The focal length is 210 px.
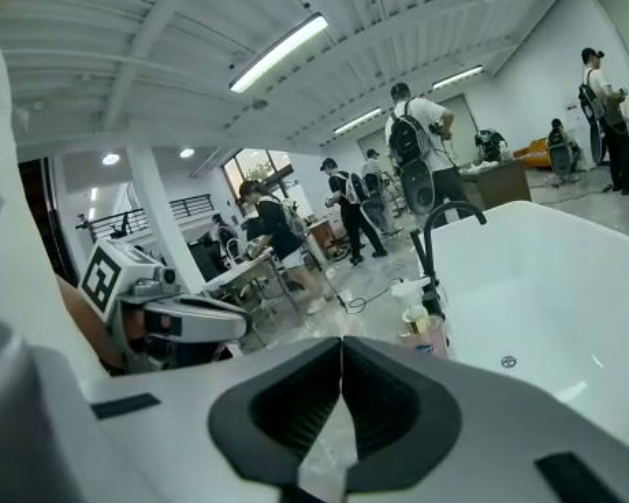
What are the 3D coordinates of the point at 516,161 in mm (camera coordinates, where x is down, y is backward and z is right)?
(-770, -1178, 1718)

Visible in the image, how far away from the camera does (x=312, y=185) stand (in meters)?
4.69

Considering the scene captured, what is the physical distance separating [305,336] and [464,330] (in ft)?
4.42

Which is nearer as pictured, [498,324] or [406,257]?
[498,324]

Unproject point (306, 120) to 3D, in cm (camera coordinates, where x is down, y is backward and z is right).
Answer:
(-275.9, -393.9, -22.9)

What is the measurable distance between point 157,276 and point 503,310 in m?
1.35

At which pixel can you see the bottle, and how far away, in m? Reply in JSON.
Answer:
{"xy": [424, 331], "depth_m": 0.261}

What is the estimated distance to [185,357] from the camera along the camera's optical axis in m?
0.23

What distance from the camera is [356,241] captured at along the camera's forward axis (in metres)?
3.21

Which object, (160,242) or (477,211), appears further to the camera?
(160,242)

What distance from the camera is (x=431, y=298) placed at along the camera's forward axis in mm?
487

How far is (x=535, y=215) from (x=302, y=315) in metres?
2.25

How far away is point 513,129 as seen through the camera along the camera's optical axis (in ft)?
10.05

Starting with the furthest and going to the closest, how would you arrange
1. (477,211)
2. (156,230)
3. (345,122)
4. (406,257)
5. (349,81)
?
1. (345,122)
2. (349,81)
3. (406,257)
4. (156,230)
5. (477,211)

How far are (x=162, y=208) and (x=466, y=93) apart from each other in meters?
6.41

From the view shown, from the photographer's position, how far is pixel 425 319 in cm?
26.7

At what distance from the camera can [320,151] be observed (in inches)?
191.82

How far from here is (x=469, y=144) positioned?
149.39 inches
